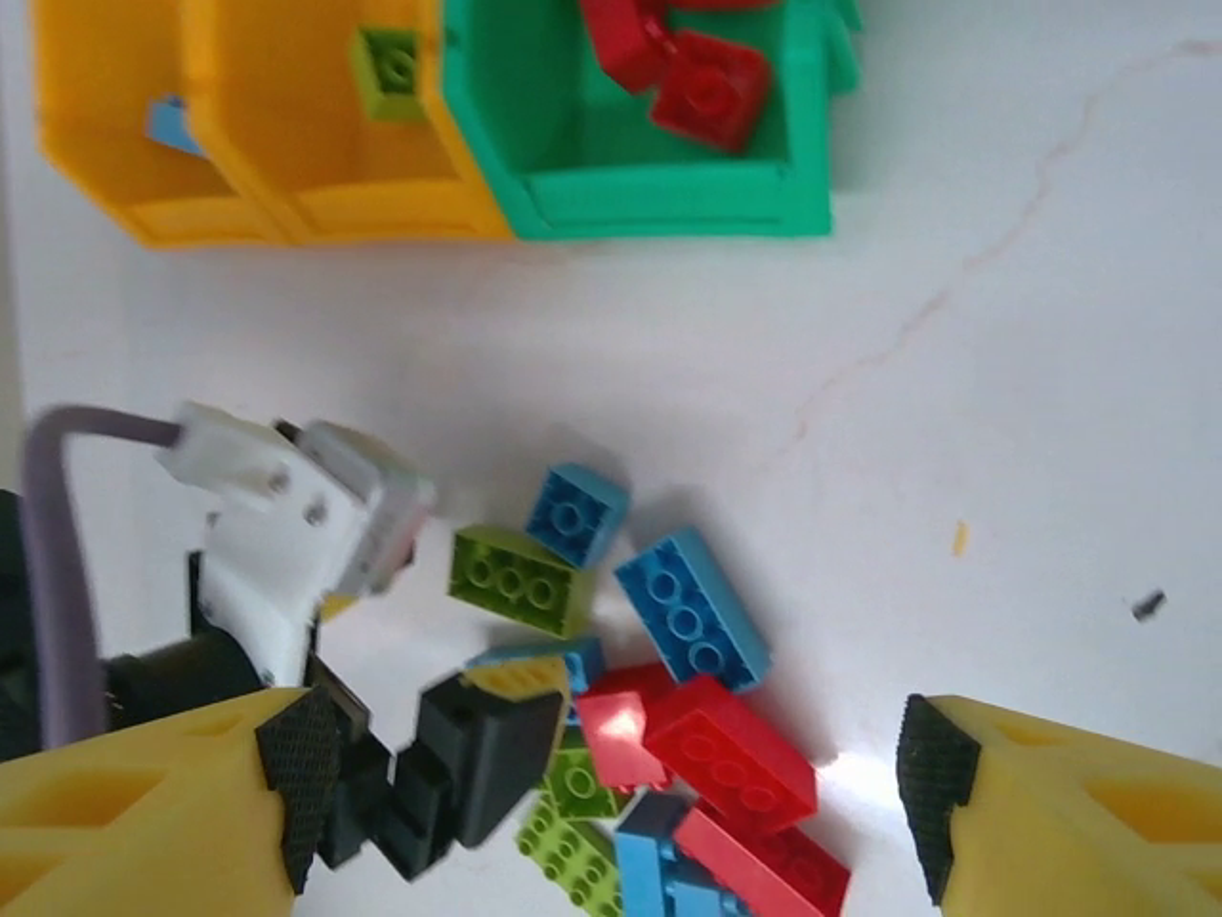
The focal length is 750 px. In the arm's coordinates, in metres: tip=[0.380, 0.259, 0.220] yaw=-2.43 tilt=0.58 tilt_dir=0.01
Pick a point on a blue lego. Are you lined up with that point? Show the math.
Blue lego: at (167, 128)
Going straight down, the gripper lands at: (863, 497)
Gap right in the image ~ -0.336 m
Gap up in the image ~ 0.167 m
Image right, in the arm's axes = (cos(yaw), sin(yaw)) = (cos(-2.43), sin(-2.43)) = (-0.757, -0.653)
Image up, in the arm's axes = (-sin(yaw), cos(yaw)) = (0.653, -0.757)
Move = gap right * image right + gap up * image up = -0.336 * (-0.757, -0.653) + 0.167 * (0.653, -0.757) = (0.363, 0.093) m
Target = tip + move = (0.380, 0.259) + (0.363, 0.093) = (0.743, 0.352) m
Distance to move = sqrt(0.363**2 + 0.093**2) = 0.375 m
Lined up (within 0.02 m)? 0.375 >= 0.02, so no
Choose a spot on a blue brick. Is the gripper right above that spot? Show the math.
Blue brick: at (680, 593)
Going straight down, the gripper lands at: (863, 497)
Gap right in the image ~ -0.063 m
Gap up in the image ~ -0.039 m
Image right, in the arm's axes = (cos(yaw), sin(yaw)) = (cos(-2.43), sin(-2.43)) = (-0.757, -0.653)
Image up, in the arm's axes = (-sin(yaw), cos(yaw)) = (0.653, -0.757)
Move = gap right * image right + gap up * image up = -0.063 * (-0.757, -0.653) + (-0.039) * (0.653, -0.757) = (0.022, 0.071) m
Target = tip + move = (0.380, 0.259) + (0.022, 0.071) = (0.402, 0.330) m
Distance to move = sqrt(0.022**2 + 0.071**2) = 0.074 m
Lined up (within 0.02 m)? 0.074 >= 0.02, so no
